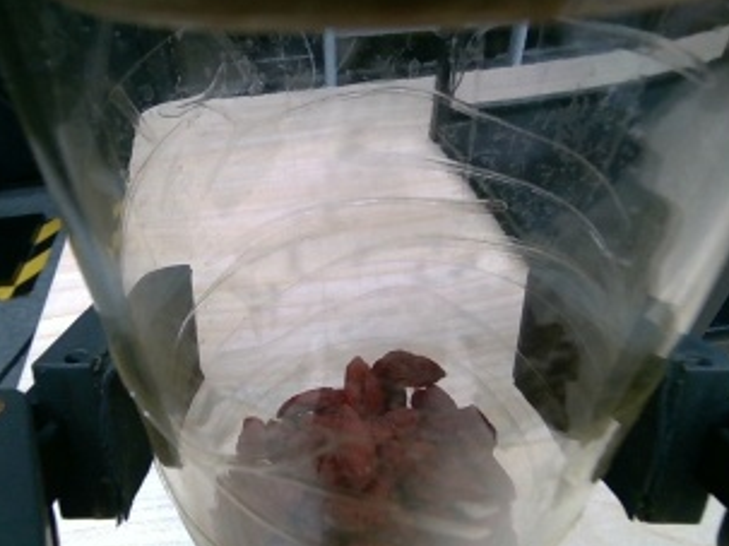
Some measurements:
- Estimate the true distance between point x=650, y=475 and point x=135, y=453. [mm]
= 77
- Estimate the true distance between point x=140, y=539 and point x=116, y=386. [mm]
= 95
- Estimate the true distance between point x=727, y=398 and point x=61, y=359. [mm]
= 93
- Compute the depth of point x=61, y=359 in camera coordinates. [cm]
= 6.9
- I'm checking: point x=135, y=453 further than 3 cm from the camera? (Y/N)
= Y
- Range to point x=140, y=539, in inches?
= 5.5
